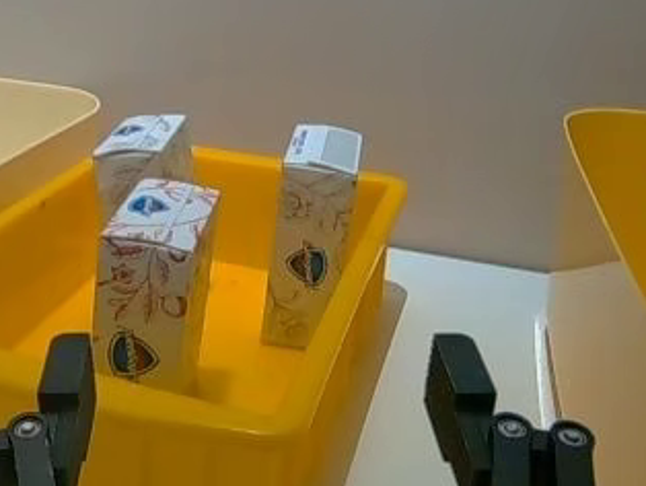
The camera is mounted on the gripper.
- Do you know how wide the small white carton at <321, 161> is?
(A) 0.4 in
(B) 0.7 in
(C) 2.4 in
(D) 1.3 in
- (D)
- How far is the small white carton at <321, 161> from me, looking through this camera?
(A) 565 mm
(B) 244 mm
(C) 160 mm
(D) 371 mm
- (D)
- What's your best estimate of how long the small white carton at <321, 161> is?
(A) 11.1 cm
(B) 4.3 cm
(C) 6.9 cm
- (A)
